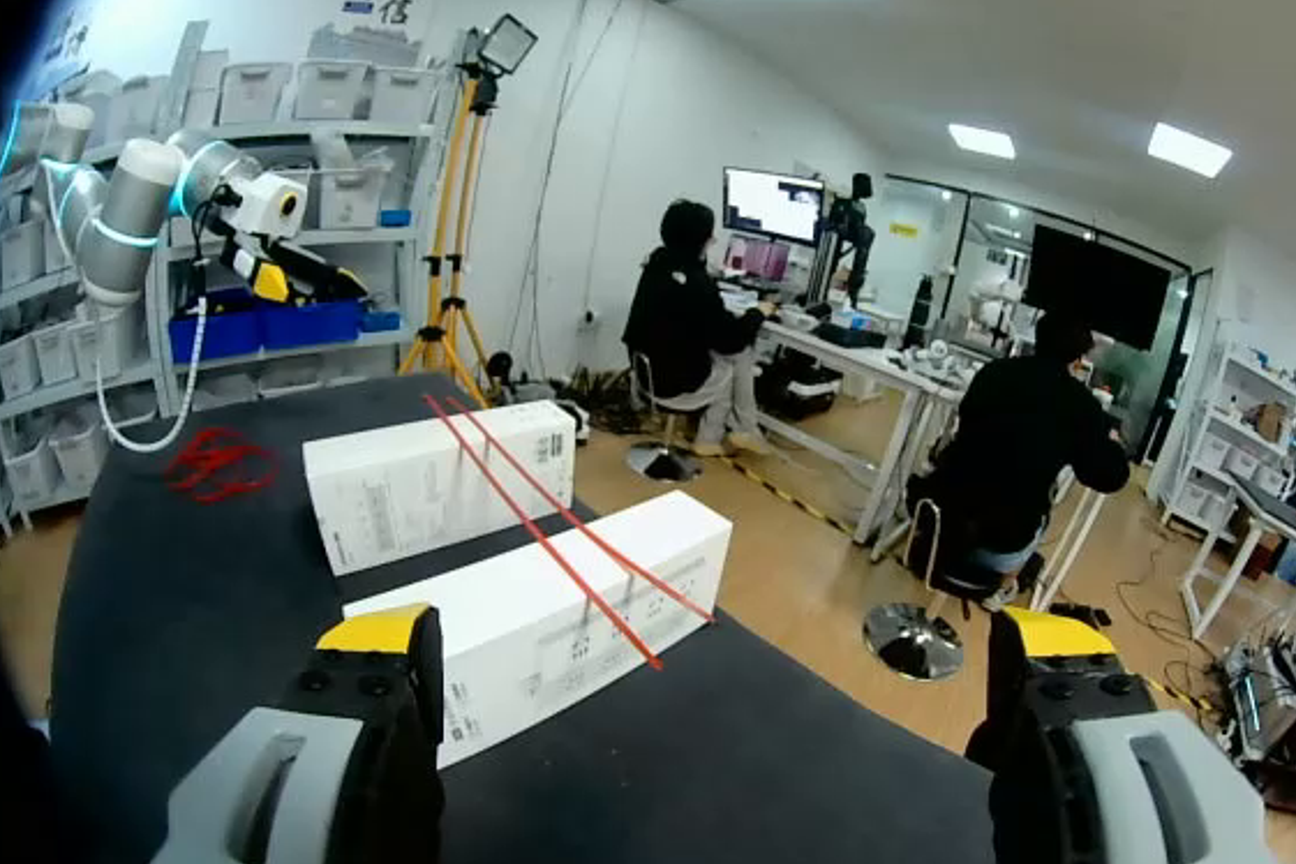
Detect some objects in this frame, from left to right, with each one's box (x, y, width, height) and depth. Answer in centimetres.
1. white cardboard box: [303, 402, 272, 173]; 34.5 cm
2. white cardboard box: [344, 492, 388, 275]; 23.6 cm
3. white storage bin: [370, 67, 69, 58]; 128.0 cm
4. yellow tripod: [400, 72, 97, 335]; 174.6 cm
5. computer monitor: [723, 169, 102, 76]; 236.3 cm
6. white desk: [758, 321, 203, 224]; 173.6 cm

